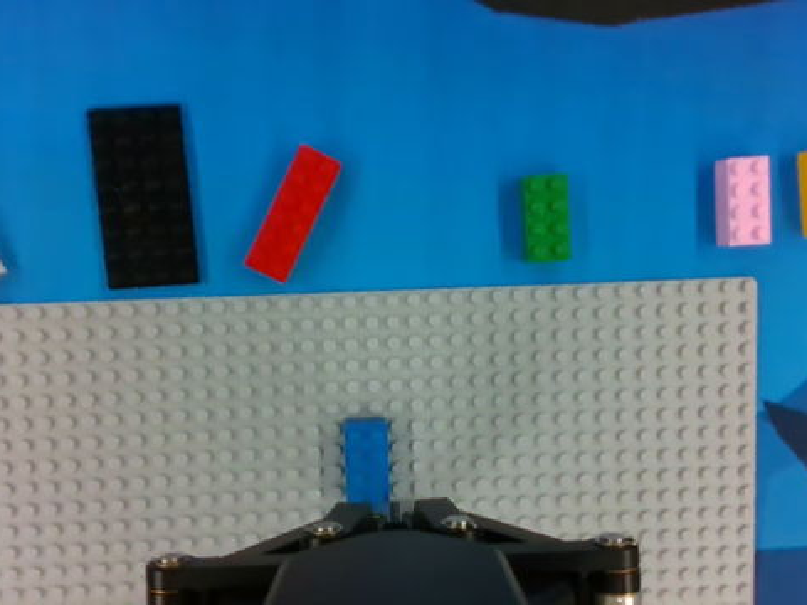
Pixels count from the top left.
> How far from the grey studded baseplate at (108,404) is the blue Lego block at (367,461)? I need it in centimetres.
Looks like 9.6 cm.
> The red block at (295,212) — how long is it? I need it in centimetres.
It comes to about 4.7 cm.
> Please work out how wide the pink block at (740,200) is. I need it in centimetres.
2.0 cm, roughly.
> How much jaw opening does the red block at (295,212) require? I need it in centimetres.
About 1.6 cm across.
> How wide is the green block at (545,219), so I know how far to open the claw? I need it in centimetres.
It's about 1.7 cm across.
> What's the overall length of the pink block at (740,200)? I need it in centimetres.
Looks like 3.2 cm.
